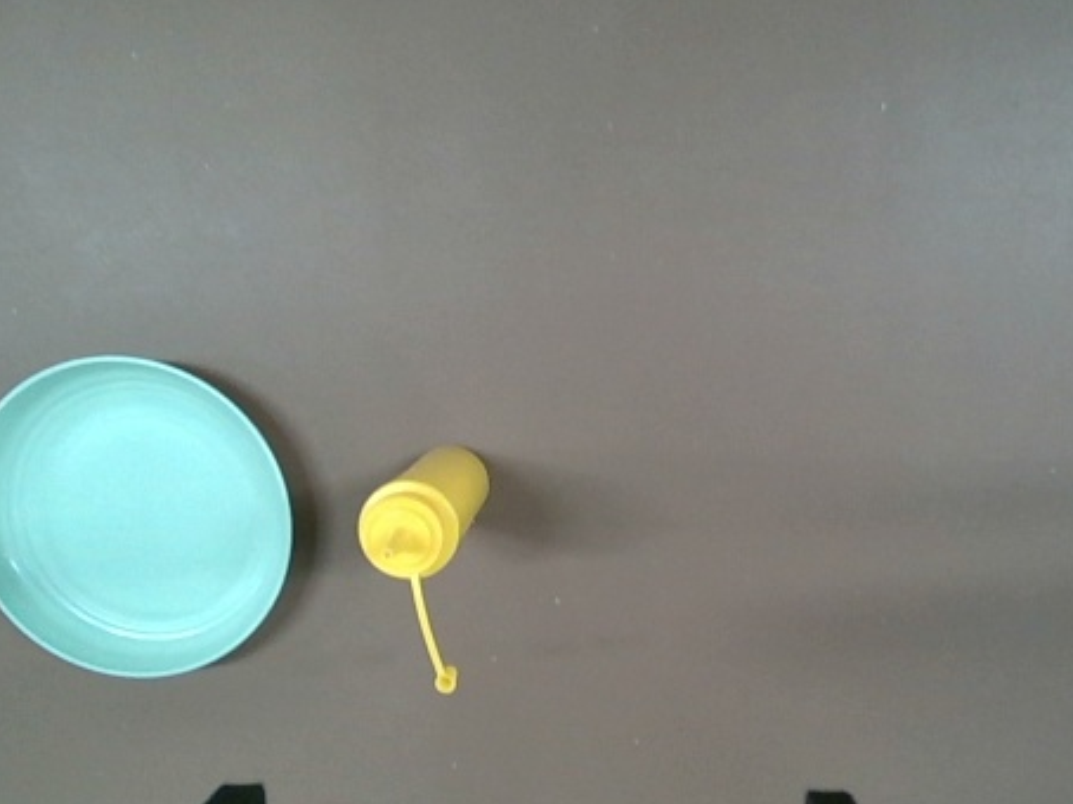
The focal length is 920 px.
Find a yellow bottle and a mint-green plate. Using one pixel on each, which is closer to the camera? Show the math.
Yellow bottle: at (417, 519), depth ~ 41.9 cm
Mint-green plate: at (128, 521), depth ~ 56.7 cm
Comparison: 41.9 < 56.7
Closer: yellow bottle
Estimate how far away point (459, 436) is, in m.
0.560
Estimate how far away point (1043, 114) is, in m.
0.525
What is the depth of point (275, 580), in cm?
55.5
